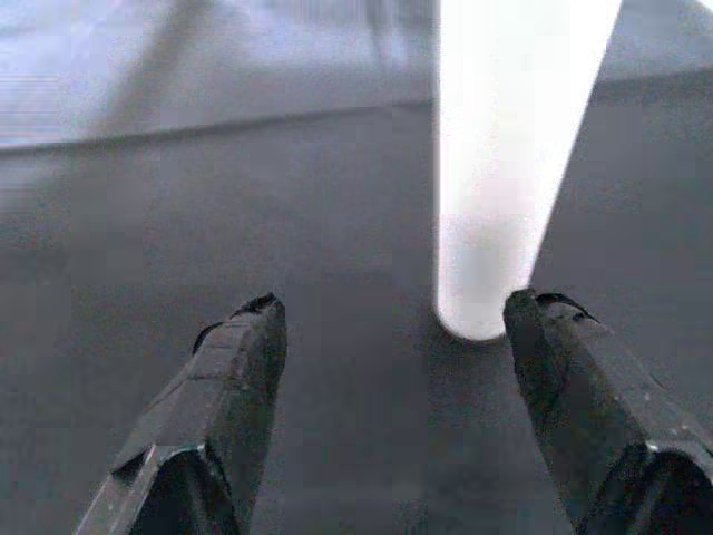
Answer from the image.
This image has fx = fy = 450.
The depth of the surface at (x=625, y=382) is 0.06 metres.
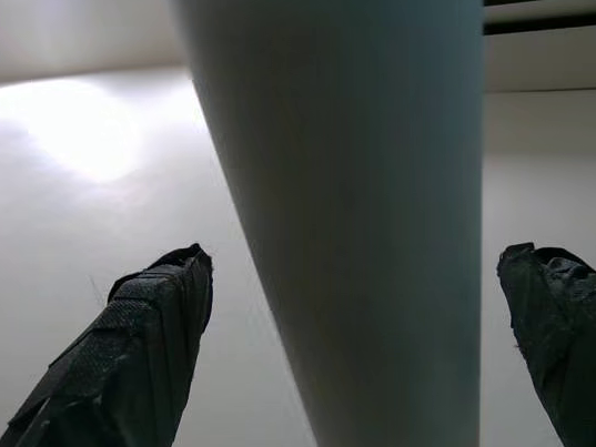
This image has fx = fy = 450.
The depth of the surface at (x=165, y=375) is 0.08 metres.
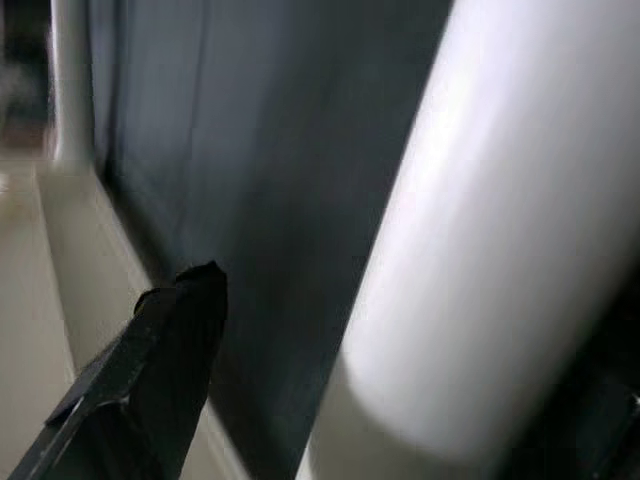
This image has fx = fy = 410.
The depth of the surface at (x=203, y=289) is 0.09 metres.
